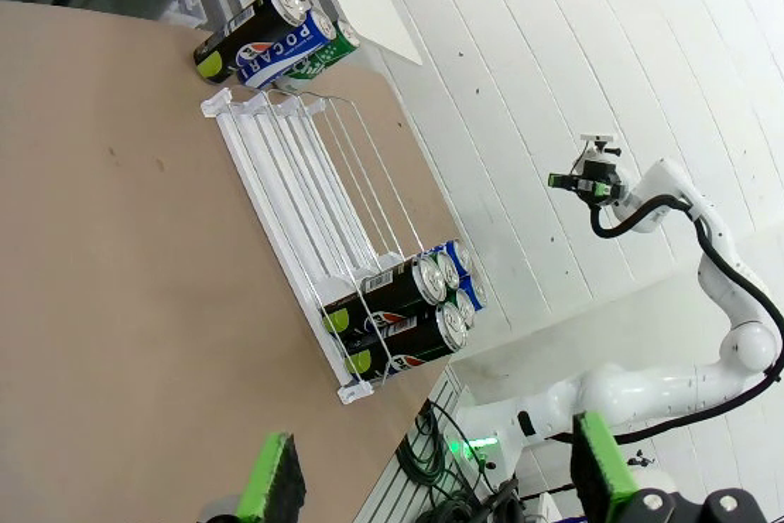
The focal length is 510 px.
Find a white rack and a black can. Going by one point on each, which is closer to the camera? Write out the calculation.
White rack: at (325, 250), depth: about 62.9 cm
Black can: at (431, 335), depth: about 52.9 cm
Compare the depths: 52.9 < 62.9
Answer: black can
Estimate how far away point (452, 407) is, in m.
1.145
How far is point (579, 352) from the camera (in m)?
2.237
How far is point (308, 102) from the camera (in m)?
0.741
